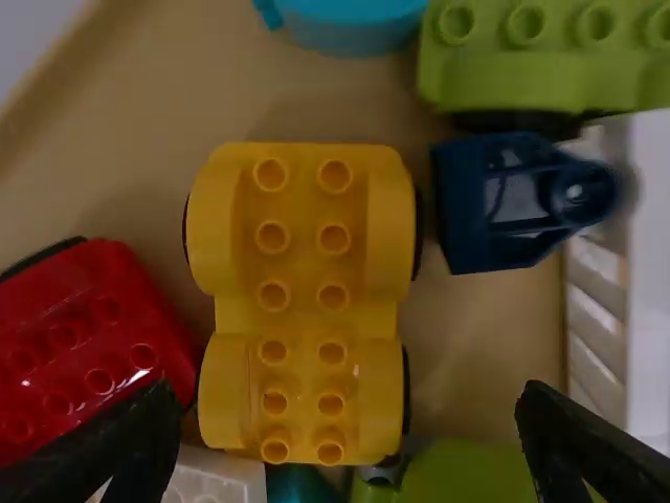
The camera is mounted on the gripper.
To give the green block at (544, 64) more sideways clearance from the red block at (90, 336), which way should the green block at (544, 64) be slid in the image, right or left? Answer: Right.
To shift the view from the green block at (544, 64) toward the red block at (90, 336), should the camera pan right or left? Answer: Left.
